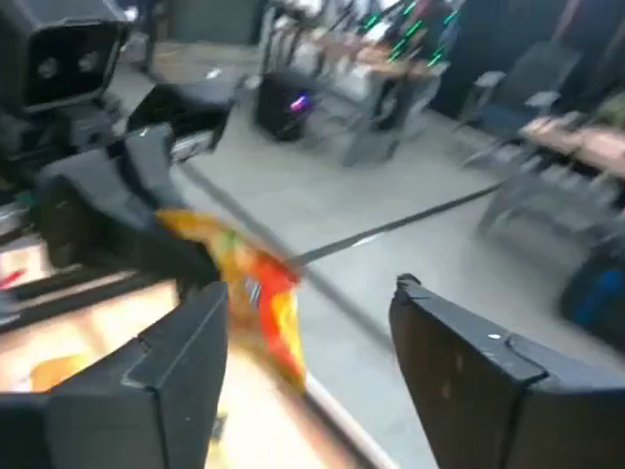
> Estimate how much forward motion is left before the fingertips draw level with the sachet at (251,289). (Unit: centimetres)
5.6 cm
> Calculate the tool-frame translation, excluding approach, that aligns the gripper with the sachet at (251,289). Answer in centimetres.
2.1 cm to the left, then 2.7 cm down
